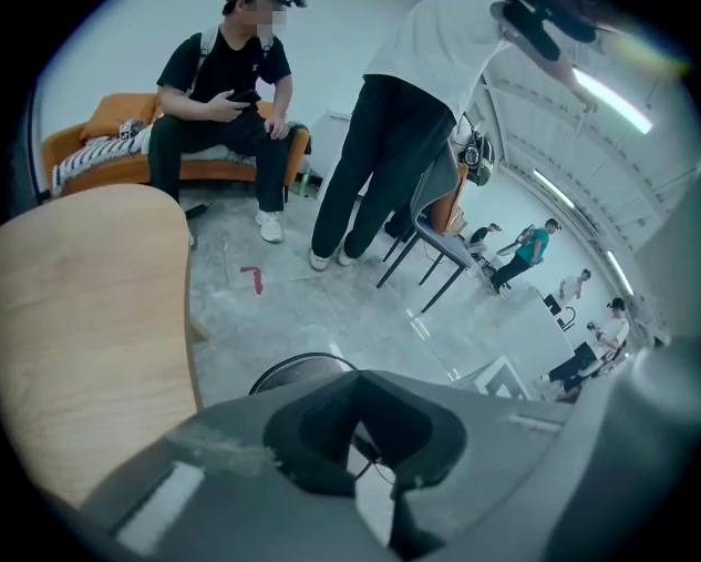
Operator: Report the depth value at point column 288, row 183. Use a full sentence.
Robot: From the viewpoint of this photo, point column 288, row 183 is 1.02m away.
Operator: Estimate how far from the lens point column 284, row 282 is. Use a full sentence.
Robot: Looking through the camera, point column 284, row 282 is about 0.69m away.
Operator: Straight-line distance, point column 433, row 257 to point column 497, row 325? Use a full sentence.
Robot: From point column 433, row 257 to point column 497, row 325 it is 1.08m.
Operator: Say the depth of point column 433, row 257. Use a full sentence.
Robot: The camera's distance to point column 433, row 257 comes out to 1.77m.
